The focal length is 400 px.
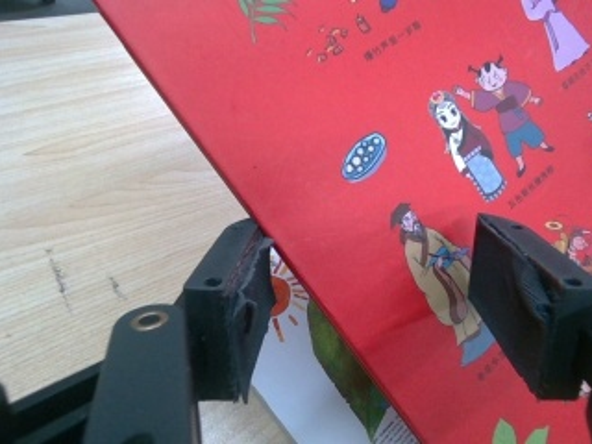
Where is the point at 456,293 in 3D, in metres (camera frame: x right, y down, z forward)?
(0.039, 0.017, 0.095)

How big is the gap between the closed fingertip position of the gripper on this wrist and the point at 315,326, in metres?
0.10

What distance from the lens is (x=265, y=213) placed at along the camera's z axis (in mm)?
88

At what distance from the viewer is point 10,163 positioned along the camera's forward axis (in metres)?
0.25

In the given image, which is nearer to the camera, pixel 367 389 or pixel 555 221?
pixel 555 221

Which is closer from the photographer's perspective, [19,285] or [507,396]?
[507,396]

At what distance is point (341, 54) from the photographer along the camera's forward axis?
0.316 feet

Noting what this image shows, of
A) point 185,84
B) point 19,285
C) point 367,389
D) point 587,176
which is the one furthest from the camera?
point 19,285

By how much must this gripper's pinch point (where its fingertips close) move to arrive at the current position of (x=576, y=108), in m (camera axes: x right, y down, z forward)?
(0.072, -0.045, 0.011)

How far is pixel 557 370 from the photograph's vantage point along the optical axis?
64mm

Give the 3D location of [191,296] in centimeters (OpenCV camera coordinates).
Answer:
(-1.7, 1.2, 6.8)

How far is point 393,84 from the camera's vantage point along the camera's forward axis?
0.10 meters

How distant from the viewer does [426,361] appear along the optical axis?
91 mm

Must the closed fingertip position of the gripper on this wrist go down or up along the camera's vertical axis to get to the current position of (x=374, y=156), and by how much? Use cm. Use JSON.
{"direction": "up", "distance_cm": 2.3}

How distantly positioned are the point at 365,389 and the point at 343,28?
0.471ft

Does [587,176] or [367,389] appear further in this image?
[367,389]

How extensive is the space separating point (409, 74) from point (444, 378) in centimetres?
7.5

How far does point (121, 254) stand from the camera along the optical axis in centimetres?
21.9

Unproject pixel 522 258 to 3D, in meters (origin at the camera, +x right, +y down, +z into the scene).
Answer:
(0.043, 0.007, 0.072)

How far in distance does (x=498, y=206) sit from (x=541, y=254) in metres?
0.03

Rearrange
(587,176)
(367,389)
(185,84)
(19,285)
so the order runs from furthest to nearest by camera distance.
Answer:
1. (19,285)
2. (367,389)
3. (587,176)
4. (185,84)

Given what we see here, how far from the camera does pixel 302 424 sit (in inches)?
6.66

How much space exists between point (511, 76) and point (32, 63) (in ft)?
1.15

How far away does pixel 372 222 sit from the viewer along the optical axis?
0.09m

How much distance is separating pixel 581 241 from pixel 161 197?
21.6 cm

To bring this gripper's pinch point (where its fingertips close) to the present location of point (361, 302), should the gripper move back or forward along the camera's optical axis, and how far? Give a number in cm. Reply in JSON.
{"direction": "back", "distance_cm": 2.2}

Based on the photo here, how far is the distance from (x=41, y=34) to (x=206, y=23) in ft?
1.14
